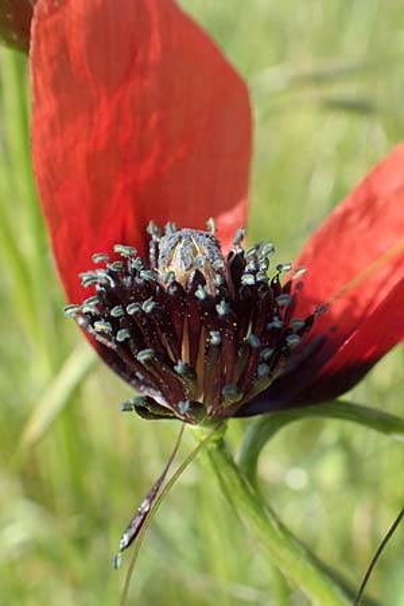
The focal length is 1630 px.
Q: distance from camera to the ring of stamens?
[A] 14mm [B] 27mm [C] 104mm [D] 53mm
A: C
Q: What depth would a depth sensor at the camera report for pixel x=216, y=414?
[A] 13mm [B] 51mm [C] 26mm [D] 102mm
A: D
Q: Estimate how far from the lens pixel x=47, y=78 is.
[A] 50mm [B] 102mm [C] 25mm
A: B
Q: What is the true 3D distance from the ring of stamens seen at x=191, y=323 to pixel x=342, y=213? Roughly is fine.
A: 15mm
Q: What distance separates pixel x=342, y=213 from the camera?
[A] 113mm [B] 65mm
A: A
